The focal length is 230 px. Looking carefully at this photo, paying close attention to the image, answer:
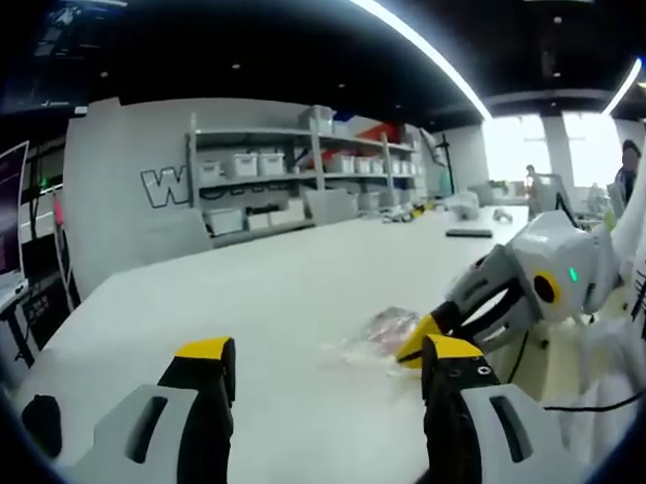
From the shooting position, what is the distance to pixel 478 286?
0.515 feet

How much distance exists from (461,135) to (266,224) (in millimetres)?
5166

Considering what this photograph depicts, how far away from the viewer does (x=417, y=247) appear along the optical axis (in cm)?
62.2

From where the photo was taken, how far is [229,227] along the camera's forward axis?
2452 mm

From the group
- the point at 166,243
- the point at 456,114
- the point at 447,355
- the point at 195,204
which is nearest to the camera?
the point at 447,355

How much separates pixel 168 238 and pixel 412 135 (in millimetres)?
4983

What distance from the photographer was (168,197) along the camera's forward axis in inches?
87.63

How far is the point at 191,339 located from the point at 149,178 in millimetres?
2683

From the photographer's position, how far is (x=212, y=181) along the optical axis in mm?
2142

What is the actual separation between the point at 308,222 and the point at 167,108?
2.391 m

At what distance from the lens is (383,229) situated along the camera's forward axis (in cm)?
102.4

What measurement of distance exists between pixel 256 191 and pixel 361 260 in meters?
2.673

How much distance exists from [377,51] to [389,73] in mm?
616

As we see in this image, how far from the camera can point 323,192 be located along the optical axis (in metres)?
1.701

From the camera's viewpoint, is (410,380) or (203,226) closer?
(410,380)

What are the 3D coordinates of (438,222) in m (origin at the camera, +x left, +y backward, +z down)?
(-0.541, -0.984, -0.091)

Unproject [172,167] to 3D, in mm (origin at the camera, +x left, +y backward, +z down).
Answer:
(1791, -2218, -884)

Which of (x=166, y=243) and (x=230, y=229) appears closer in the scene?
(x=166, y=243)

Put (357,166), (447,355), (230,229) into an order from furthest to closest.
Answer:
(357,166) > (230,229) > (447,355)

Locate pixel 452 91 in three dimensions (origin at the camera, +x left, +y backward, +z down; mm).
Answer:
(-2436, -3154, -2851)

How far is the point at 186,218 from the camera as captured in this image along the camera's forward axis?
1.303 m

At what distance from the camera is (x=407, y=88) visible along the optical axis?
312.5 cm

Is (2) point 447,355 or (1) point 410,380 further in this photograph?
(1) point 410,380
